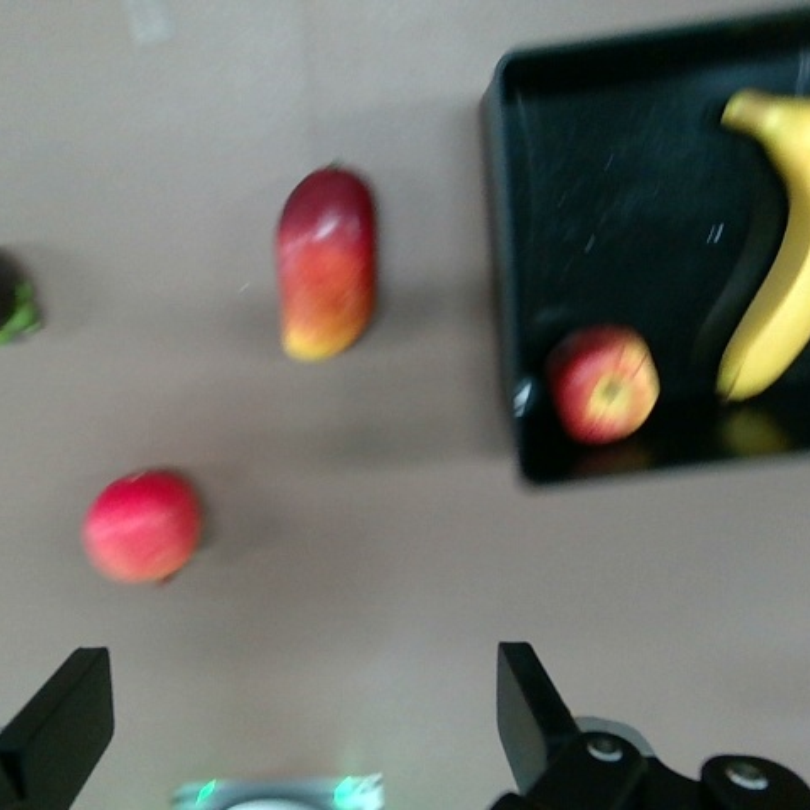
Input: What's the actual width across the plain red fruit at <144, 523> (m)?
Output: Around 0.081 metres.
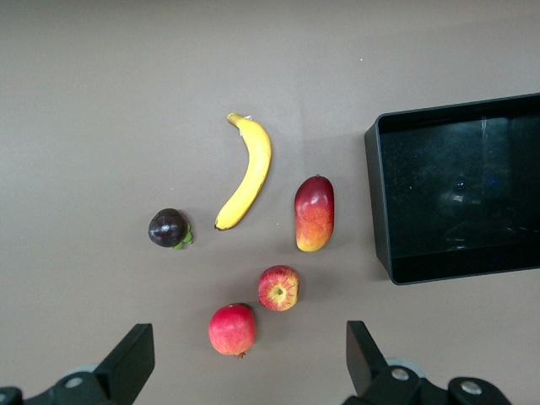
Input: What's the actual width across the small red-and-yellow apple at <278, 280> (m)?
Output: Around 0.062 metres.
